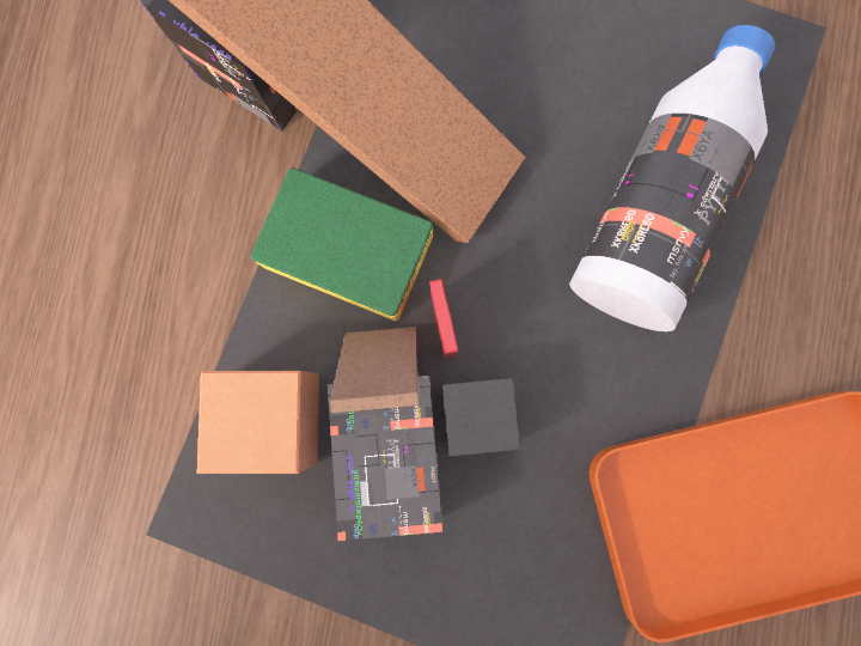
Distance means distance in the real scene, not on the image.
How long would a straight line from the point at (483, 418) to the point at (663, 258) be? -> Approximately 12.8 centimetres
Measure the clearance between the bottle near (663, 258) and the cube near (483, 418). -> Approximately 6.6 centimetres
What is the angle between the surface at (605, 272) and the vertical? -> Approximately 51°
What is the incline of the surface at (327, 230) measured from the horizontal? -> Approximately 0°
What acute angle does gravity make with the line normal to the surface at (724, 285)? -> Approximately 0°
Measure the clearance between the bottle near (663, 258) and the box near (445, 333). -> Approximately 7.3 centimetres
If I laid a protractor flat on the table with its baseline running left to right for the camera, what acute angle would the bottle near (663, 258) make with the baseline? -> Approximately 63°
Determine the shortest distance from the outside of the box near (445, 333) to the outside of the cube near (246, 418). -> Approximately 7.8 centimetres
